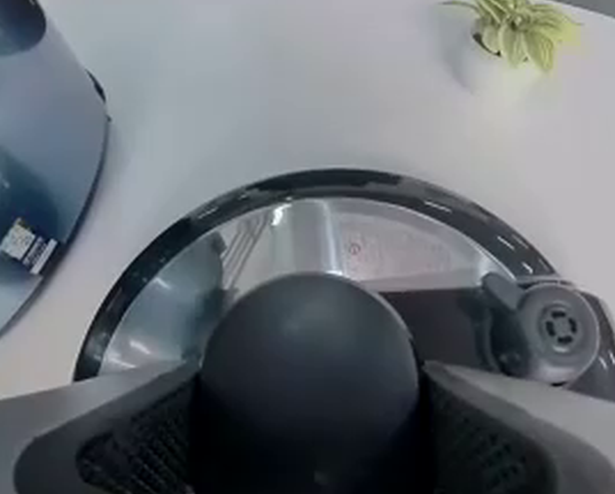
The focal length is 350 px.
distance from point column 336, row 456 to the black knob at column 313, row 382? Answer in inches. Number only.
0.8
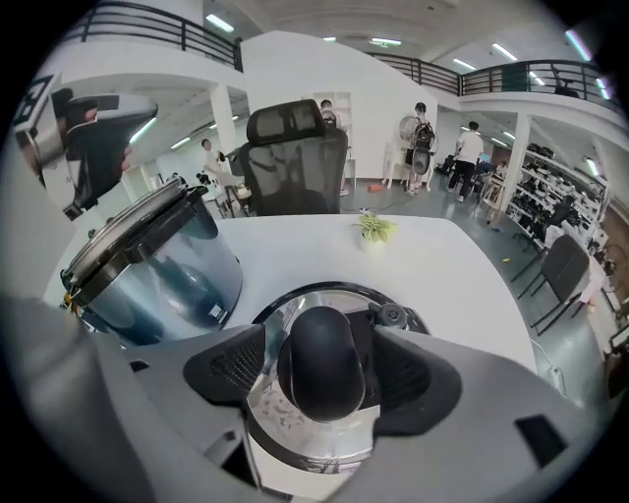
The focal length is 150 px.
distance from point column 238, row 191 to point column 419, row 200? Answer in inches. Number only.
119.5
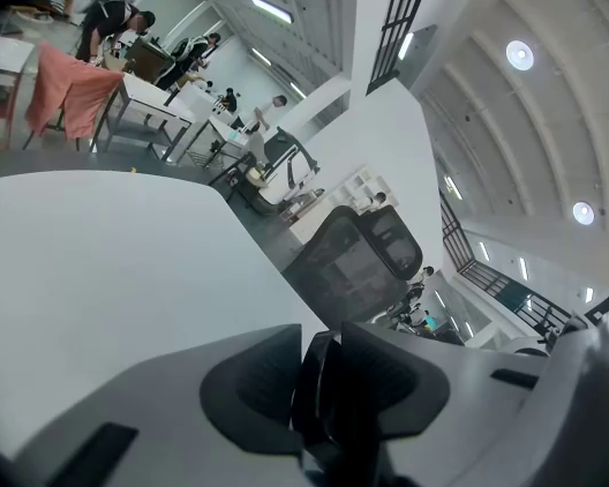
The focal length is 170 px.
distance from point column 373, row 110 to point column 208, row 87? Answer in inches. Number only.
211.2
